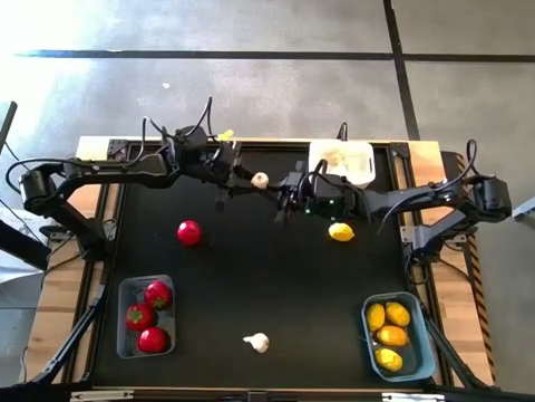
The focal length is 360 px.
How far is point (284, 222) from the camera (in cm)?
79.7
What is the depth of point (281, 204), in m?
0.830
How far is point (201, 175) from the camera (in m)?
0.834
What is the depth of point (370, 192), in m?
0.785
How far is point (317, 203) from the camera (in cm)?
80.6
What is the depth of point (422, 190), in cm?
71.8
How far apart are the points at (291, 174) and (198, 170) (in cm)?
21.4
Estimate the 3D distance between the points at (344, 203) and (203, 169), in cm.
32.7
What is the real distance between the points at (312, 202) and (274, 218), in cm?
9.3
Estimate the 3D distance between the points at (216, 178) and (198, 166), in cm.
4.9
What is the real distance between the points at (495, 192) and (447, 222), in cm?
15.4
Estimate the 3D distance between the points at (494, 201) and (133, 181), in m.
0.732
